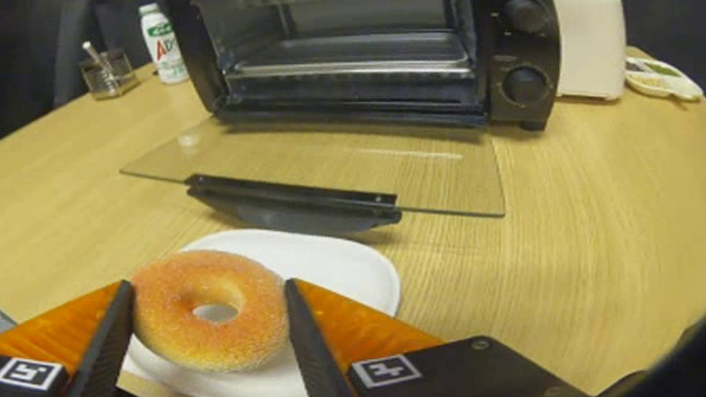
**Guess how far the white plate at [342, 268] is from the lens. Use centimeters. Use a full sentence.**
Judging by eye, the white plate at [342, 268] is 24.0 cm from the camera.

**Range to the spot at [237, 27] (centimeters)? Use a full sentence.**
The spot at [237, 27] is at a depth of 38.9 cm.

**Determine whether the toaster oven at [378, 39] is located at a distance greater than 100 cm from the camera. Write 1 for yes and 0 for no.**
0

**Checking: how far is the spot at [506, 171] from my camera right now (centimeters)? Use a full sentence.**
From the viewpoint of this photo, the spot at [506, 171] is 30.9 cm away.

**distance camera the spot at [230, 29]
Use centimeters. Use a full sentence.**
The spot at [230, 29] sits 38.0 cm from the camera.

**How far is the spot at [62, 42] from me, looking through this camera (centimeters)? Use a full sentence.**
The distance between the lens and the spot at [62, 42] is 85.1 cm.

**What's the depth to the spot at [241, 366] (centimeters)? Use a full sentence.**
The camera's distance to the spot at [241, 366] comes out to 12.1 cm.

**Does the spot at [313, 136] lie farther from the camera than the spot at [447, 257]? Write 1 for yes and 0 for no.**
1

